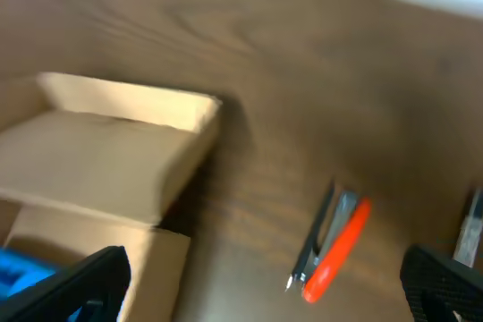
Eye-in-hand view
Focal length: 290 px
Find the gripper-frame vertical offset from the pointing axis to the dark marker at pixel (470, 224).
down: 9.2 cm

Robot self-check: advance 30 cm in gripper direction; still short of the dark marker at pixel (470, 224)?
nope

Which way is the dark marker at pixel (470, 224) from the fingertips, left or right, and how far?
right: 18.9 cm

